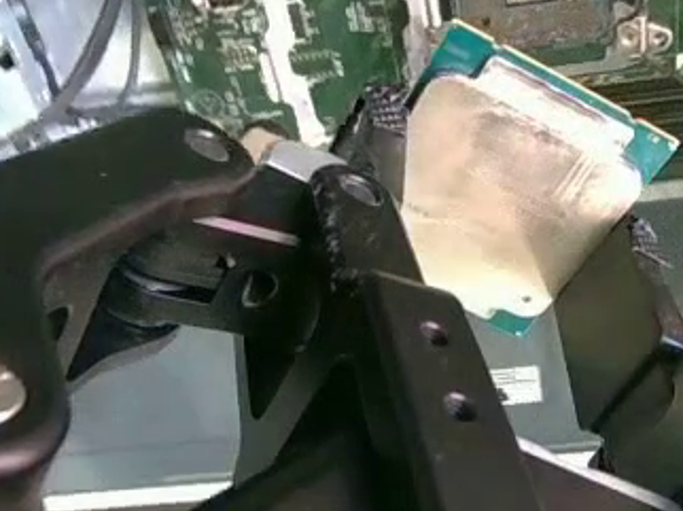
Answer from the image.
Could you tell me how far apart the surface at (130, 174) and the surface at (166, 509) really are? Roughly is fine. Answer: around 186 millimetres
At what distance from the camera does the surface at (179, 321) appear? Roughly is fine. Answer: around 106 millimetres
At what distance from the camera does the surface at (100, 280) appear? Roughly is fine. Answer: around 92 millimetres
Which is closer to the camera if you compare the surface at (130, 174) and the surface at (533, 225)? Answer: the surface at (130, 174)
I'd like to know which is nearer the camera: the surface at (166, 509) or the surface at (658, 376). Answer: the surface at (658, 376)
